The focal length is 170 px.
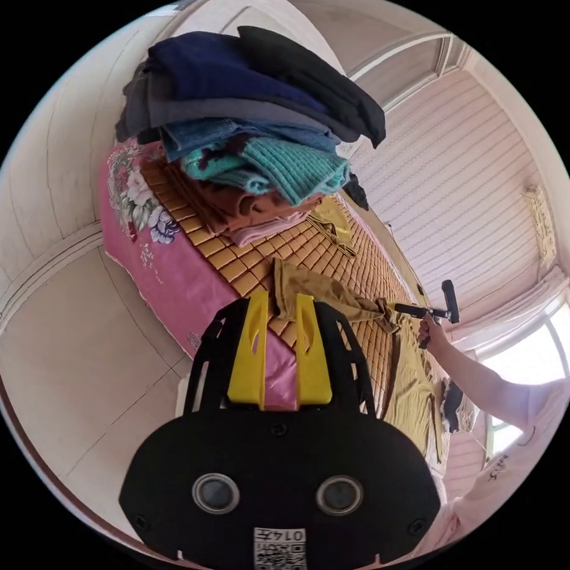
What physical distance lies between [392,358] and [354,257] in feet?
1.161

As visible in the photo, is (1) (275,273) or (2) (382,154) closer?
(1) (275,273)

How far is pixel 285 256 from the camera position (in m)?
0.347

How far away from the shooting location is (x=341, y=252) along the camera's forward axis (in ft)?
1.767

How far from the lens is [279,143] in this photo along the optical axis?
18.0 cm

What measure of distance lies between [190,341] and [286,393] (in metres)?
0.242

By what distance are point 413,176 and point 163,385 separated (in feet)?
8.646

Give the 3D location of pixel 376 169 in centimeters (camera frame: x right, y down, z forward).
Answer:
(104.3, -133.2, 156.8)

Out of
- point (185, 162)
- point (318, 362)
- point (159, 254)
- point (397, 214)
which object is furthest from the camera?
point (397, 214)

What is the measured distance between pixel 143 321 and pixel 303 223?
73.1cm

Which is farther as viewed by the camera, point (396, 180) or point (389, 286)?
point (396, 180)

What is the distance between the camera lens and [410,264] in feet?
6.143

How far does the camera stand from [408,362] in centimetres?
51.6

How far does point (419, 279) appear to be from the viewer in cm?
189.2

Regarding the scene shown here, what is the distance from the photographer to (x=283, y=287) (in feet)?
0.974

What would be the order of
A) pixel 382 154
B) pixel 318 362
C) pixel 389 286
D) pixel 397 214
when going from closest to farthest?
pixel 318 362, pixel 389 286, pixel 382 154, pixel 397 214

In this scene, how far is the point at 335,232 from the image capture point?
1.715 ft

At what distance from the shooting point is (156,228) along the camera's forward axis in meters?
0.231

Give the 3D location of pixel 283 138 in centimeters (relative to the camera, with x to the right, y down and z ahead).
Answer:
(-0.2, -20.3, 19.2)

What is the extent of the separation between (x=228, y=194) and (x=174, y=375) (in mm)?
712

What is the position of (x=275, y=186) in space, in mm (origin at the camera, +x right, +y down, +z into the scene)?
(-13, -127, 204)

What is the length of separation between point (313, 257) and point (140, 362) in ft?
2.432

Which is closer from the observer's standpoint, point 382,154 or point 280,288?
point 280,288
